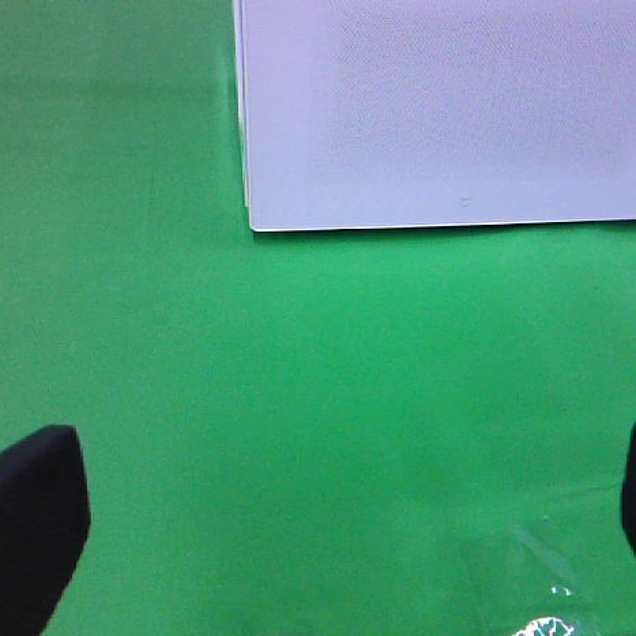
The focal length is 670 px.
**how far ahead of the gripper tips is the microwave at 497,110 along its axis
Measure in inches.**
approximately 15.6 in

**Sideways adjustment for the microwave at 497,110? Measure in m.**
right by 0.106 m

